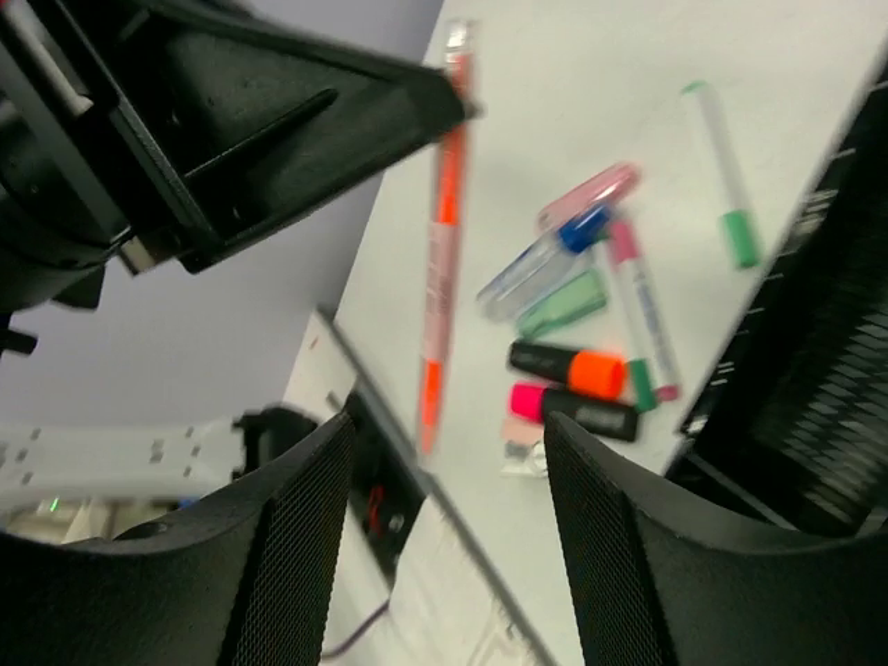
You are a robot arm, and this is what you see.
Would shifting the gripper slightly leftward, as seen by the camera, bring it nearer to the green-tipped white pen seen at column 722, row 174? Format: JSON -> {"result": "no"}
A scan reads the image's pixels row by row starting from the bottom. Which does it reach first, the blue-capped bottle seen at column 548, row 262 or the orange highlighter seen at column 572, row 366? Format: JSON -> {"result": "the orange highlighter"}
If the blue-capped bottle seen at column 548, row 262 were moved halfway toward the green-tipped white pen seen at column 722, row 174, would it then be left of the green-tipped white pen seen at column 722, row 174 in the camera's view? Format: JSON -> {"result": "yes"}
